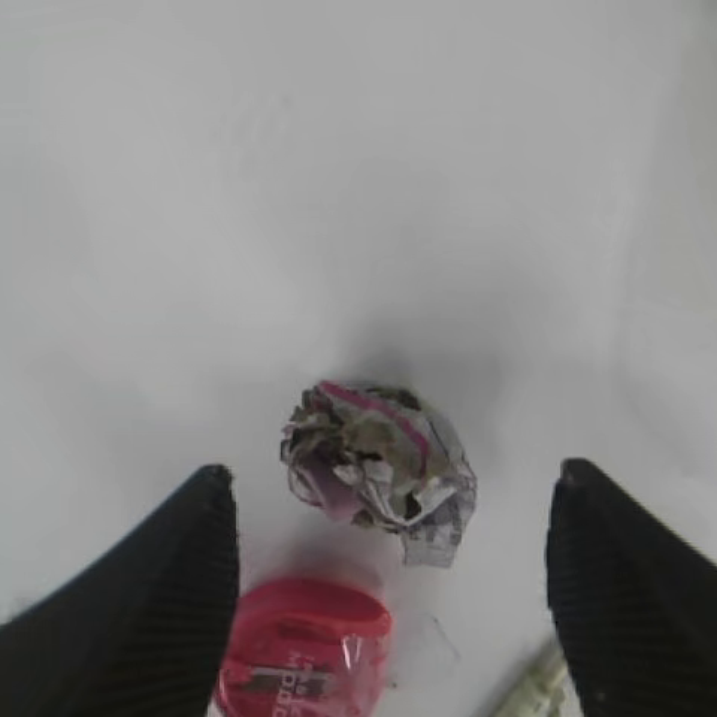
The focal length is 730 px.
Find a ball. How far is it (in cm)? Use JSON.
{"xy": [381, 471], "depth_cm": 15.4}
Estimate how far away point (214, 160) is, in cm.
17.1
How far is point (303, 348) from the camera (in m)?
0.177
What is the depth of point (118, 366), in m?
0.176
